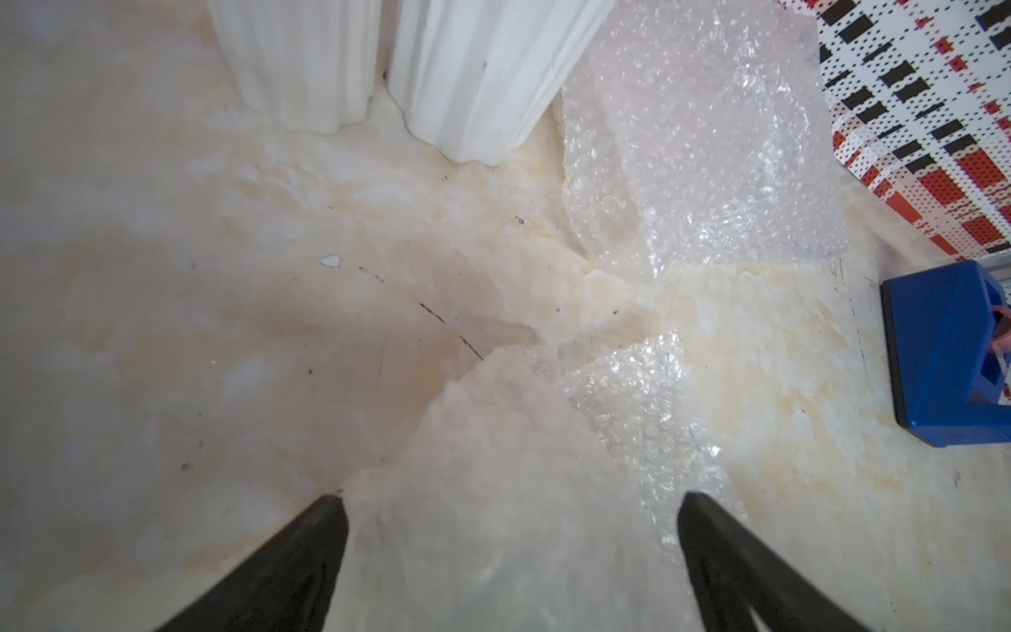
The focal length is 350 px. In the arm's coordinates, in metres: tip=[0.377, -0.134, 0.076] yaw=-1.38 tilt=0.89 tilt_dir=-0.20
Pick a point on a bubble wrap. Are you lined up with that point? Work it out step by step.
Bubble wrap: pixel (693, 112)
Where the gripper would land if it went straight down: (445, 487)
Offset right in the picture ≈ 0.102 m
Offset up in the picture ≈ 0.170 m
Picture right, in the arm's axes = (cos(yaw), sin(yaw)) = (cos(-1.38), sin(-1.38)) = (0.190, -0.982)
Picture up, in the arm's axes = (-sin(yaw), cos(yaw)) = (0.982, 0.190)
Move = offset right * picture right + offset up * picture up = 0.102 * (0.190, -0.982) + 0.170 * (0.982, 0.190) = (0.186, -0.068) m
New position = tip + move = (0.377, -0.134) + (0.186, -0.068) = (0.563, -0.202) m
Distance to move = sqrt(0.186^2 + (-0.068)^2) = 0.198 m
Lined up (within 0.02 m)? 0.198 >= 0.02, so no
